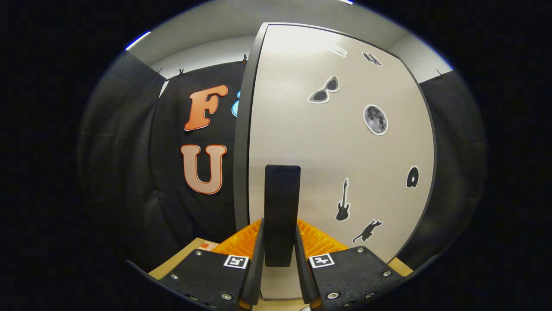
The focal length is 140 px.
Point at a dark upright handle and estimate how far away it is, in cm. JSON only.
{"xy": [282, 207], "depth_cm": 12.1}
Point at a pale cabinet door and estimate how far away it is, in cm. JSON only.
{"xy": [327, 142], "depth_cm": 15.3}
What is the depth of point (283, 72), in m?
0.150
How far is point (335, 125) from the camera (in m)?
0.152
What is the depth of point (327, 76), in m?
0.150
